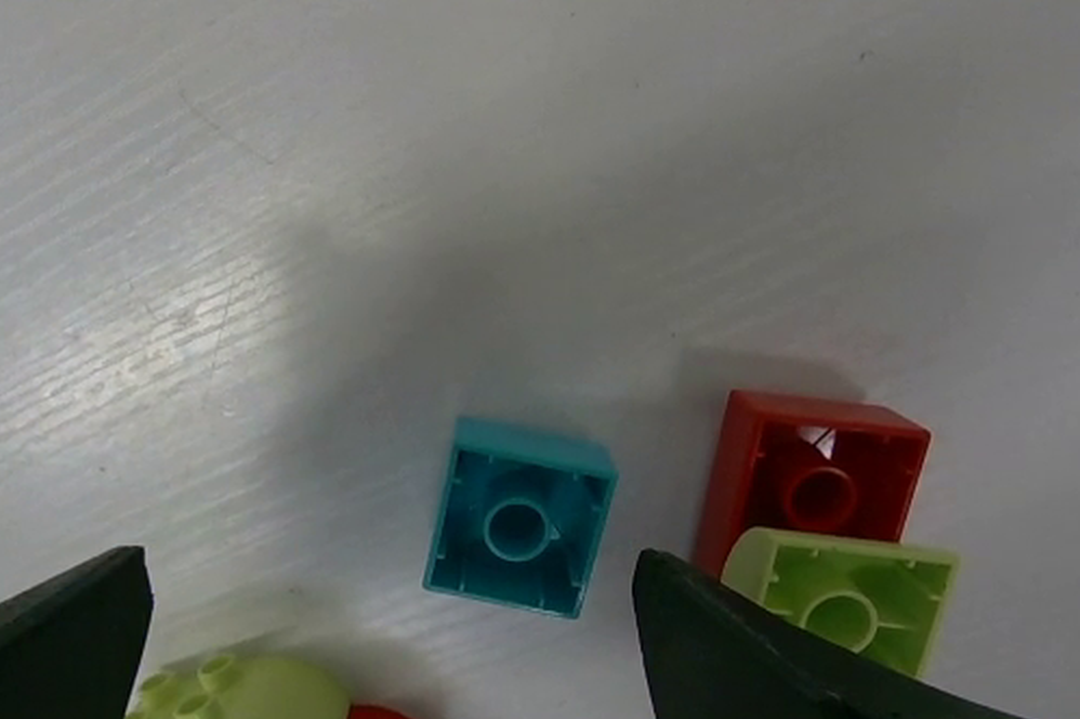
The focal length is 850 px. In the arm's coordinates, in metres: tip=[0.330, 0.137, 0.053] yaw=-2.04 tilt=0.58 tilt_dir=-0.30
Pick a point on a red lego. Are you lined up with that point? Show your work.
Red lego: pixel (804, 464)
Where the gripper would land: (416, 499)
Error right in the picture ≈ 0.075 m
Error up in the picture ≈ 0.016 m
Picture right, in the arm's axes = (cos(yaw), sin(yaw)) = (cos(-2.04), sin(-2.04)) = (-0.452, -0.892)
Picture up, in the arm's axes = (-sin(yaw), cos(yaw)) = (0.892, -0.452)
Move = error right * picture right + error up * picture up = 0.075 * (-0.452, -0.892) + 0.016 * (0.892, -0.452) = (-0.020, -0.074) m
Target = tip + move = (0.330, 0.137) + (-0.020, -0.074) = (0.310, 0.063) m
Length of the move = sqrt((-0.020)^2 + (-0.074)^2) = 0.077 m
Lined up (within 0.02 m)? 0.077 >= 0.02, so no
